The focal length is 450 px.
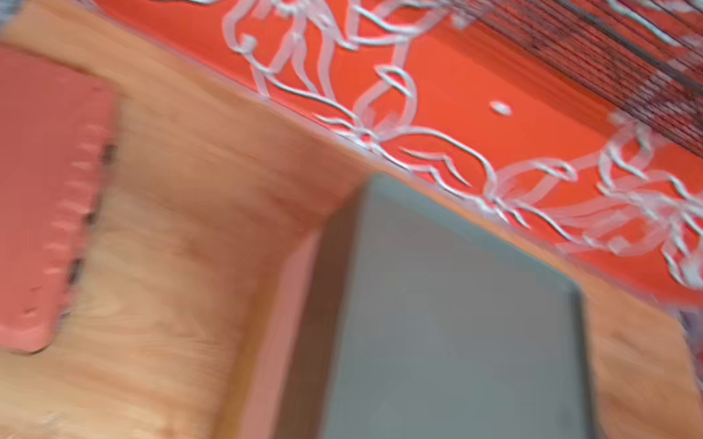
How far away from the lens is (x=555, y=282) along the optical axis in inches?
15.10

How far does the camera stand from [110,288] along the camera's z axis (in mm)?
387

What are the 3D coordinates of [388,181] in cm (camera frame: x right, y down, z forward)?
(2.2, -2.4, 33.6)

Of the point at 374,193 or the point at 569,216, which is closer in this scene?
the point at 374,193

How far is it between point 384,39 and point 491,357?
1.298ft

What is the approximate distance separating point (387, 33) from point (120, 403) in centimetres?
48.6

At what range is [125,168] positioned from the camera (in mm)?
450

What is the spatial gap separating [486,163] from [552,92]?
4.79 inches

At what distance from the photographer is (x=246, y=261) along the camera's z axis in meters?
0.482

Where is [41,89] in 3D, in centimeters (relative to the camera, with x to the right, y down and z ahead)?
(-29.2, -11.8, 37.9)

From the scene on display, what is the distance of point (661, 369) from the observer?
0.784 m

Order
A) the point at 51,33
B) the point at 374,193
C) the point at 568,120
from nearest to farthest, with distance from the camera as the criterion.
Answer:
1. the point at 374,193
2. the point at 51,33
3. the point at 568,120

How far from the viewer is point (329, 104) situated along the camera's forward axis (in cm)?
65.1

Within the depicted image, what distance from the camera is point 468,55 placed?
1.975 ft

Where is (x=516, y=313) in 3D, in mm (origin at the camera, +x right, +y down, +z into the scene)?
(108, 63, 345)

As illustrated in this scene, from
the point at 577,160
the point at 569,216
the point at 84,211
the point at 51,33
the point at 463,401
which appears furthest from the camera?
the point at 569,216

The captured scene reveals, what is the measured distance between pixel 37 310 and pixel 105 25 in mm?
375

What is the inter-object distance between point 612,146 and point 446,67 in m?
0.245

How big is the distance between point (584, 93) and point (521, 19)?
0.421 ft

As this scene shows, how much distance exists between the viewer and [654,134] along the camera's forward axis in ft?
2.217

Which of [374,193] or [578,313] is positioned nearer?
[374,193]

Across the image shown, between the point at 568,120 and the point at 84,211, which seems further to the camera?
the point at 568,120

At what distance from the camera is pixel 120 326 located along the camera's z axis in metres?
0.378
